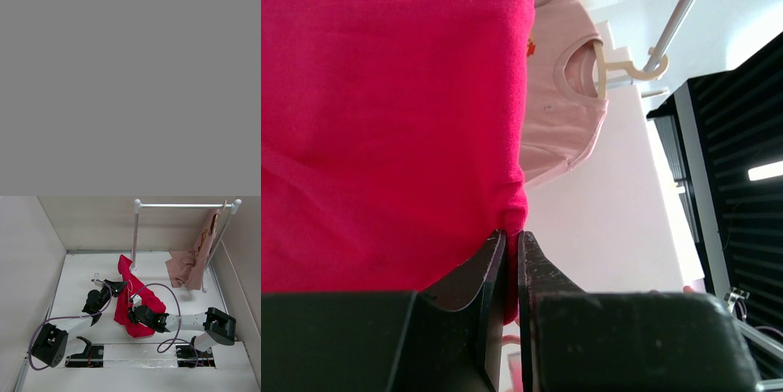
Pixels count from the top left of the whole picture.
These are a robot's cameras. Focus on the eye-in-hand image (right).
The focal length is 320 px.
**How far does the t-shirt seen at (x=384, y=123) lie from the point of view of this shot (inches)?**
7 inches.

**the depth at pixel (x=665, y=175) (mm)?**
2000 millimeters.

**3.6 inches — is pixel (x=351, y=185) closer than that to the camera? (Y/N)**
N.

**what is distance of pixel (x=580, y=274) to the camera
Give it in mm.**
793 millimeters.

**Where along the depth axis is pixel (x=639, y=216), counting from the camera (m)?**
0.78 meters.

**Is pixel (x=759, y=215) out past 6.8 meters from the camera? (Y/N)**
N.

